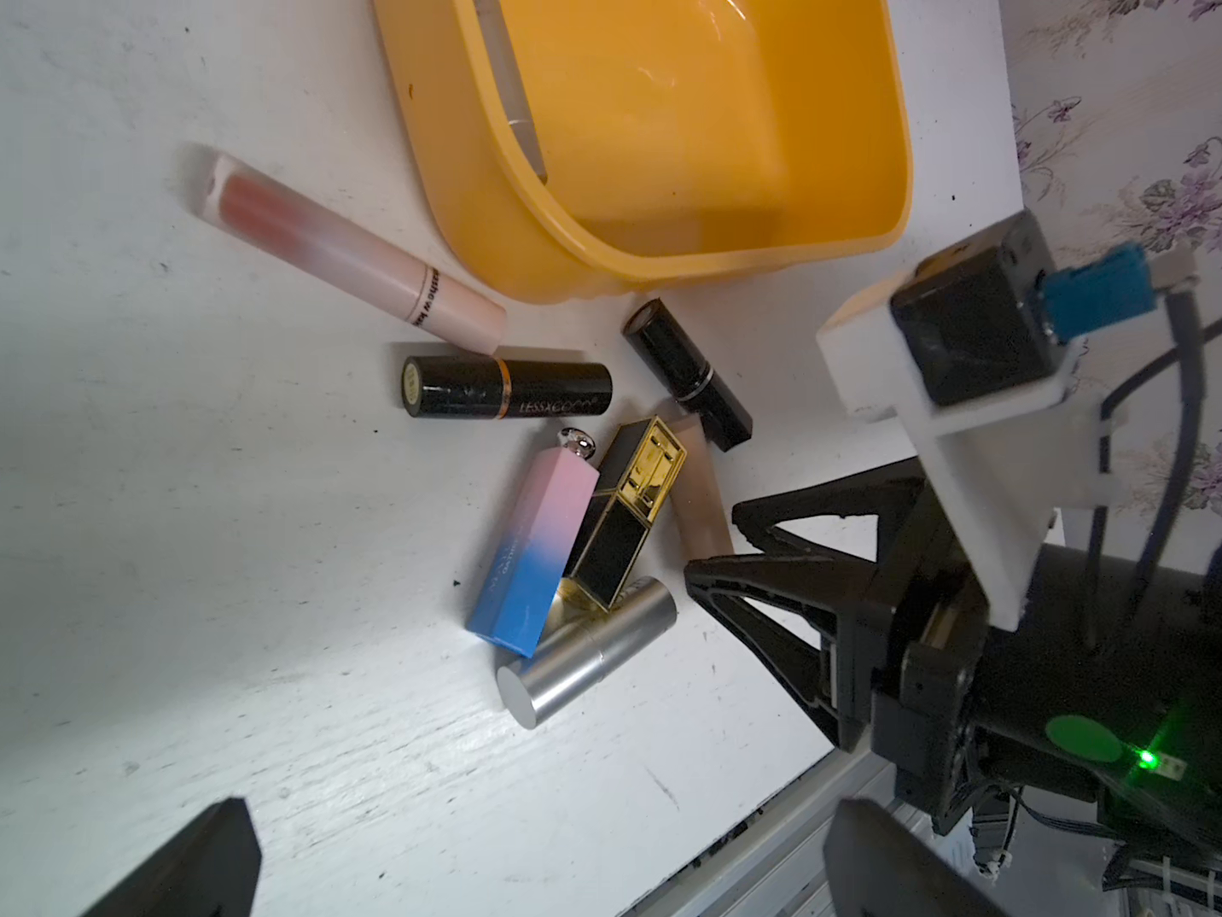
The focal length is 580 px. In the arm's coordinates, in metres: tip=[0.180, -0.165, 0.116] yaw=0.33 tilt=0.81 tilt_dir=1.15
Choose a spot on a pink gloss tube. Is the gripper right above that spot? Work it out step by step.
Pink gloss tube: pixel (253, 207)
Going straight down, the gripper lands at: (363, 702)
Gap right in the image ≈ -0.038 m
Gap up in the image ≈ 0.133 m
Image right, in the arm's axes = (cos(yaw), sin(yaw)) = (cos(0.33), sin(0.33)) = (0.946, 0.324)
Image up, in the arm's axes = (-sin(yaw), cos(yaw)) = (-0.324, 0.946)
Move = gap right * image right + gap up * image up = -0.038 * (0.946, 0.324) + 0.133 * (-0.324, 0.946) = (-0.079, 0.114) m
Target = tip + move = (0.180, -0.165) + (-0.079, 0.114) = (0.101, -0.051) m
Length of the move = sqrt((-0.079)^2 + 0.114^2) = 0.139 m
Lined up (within 0.02 m)? 0.139 >= 0.02, so no
